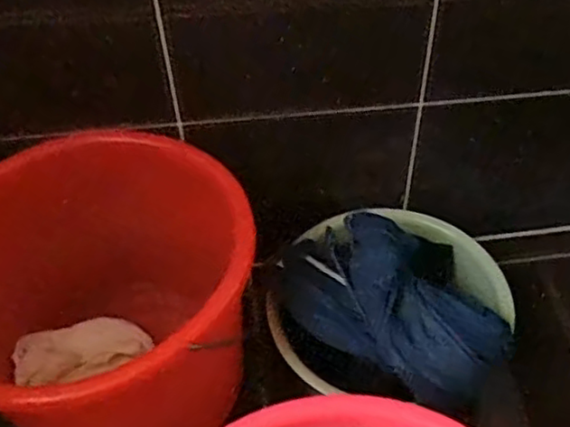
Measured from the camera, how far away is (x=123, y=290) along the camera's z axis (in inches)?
36.32

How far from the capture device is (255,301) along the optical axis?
33.49 inches

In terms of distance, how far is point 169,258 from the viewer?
0.90 metres

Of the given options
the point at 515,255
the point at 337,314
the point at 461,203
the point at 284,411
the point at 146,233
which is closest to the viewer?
the point at 284,411

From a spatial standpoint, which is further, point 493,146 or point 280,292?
point 493,146

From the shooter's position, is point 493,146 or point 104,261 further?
point 493,146

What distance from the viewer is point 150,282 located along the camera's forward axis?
0.92m

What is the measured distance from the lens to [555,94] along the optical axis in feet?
2.86

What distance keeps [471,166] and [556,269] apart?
0.688ft

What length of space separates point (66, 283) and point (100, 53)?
29.9 cm

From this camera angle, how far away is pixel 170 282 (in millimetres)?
923

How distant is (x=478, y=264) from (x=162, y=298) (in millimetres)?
433

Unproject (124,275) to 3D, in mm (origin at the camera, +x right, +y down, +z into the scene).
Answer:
(-210, 83, 912)

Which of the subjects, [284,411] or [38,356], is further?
[38,356]

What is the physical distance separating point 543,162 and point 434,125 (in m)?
0.18

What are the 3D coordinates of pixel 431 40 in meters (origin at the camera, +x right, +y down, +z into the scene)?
(0.182, -0.215, 0.836)

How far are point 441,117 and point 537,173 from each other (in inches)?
7.33

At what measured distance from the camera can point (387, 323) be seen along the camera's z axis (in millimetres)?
745

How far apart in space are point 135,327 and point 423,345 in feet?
1.36

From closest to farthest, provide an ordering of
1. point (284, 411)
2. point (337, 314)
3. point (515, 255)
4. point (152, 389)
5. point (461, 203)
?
1. point (284, 411)
2. point (152, 389)
3. point (337, 314)
4. point (515, 255)
5. point (461, 203)

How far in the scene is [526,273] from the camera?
986 millimetres

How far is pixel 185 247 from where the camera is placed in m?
0.89

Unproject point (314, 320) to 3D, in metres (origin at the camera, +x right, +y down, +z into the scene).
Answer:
(0.036, 0.129, 0.806)
